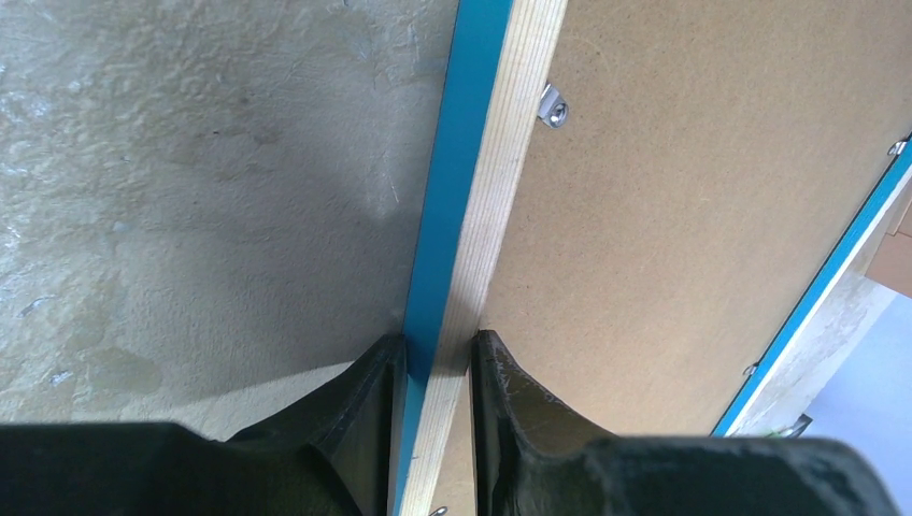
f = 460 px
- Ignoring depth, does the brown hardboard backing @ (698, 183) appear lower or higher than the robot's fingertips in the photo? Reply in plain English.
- The brown hardboard backing @ (698, 183) is higher in the photo.
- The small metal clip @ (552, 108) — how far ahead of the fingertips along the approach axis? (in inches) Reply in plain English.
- For the fingertips to be even with the small metal clip @ (552, 108), the arm must advance 1.3 inches.
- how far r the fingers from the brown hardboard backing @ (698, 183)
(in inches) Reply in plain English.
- The separation between the fingertips and the brown hardboard backing @ (698, 183) measures 4.8 inches.
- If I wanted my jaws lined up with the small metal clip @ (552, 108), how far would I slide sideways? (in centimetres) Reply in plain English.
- The left/right displacement of the small metal clip @ (552, 108) relative to the tool tip is 3.2 centimetres right.
